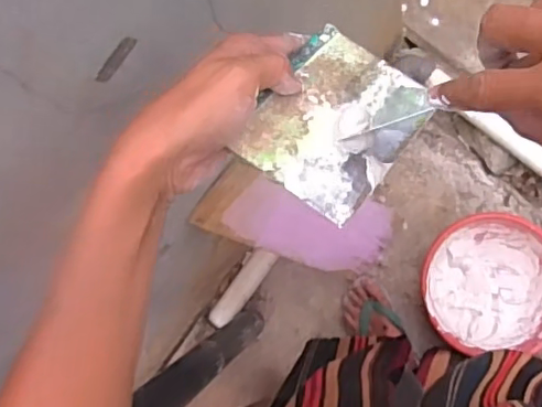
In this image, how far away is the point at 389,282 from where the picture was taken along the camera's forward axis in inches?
48.19

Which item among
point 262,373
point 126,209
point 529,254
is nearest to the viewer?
point 126,209

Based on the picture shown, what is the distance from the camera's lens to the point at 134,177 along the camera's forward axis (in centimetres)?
31.9

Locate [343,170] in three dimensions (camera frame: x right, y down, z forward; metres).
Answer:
(0.039, -0.018, 0.348)

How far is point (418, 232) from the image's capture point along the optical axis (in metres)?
1.213

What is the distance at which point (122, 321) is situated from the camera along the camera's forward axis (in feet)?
1.107

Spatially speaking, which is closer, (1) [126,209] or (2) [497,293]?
(1) [126,209]

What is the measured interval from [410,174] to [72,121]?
893 mm

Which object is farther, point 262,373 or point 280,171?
point 262,373

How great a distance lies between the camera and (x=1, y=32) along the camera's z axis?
29.6cm

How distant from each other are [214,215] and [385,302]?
1.736ft

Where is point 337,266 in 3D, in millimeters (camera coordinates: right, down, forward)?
(114, 103, 1106)

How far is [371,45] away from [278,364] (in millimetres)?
651

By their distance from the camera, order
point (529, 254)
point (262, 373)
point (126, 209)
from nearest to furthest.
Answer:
point (126, 209), point (529, 254), point (262, 373)

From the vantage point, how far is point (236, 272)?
1.239 meters

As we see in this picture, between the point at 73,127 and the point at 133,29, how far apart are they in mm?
73

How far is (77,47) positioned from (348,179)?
0.534 feet

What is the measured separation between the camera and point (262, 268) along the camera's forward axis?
1.240 meters

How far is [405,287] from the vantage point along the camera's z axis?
122.7 cm

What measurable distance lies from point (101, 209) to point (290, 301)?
3.160ft

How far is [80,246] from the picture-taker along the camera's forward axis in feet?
1.052

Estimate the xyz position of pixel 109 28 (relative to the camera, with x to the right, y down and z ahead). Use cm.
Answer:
(-9.1, -10.0, 36.7)
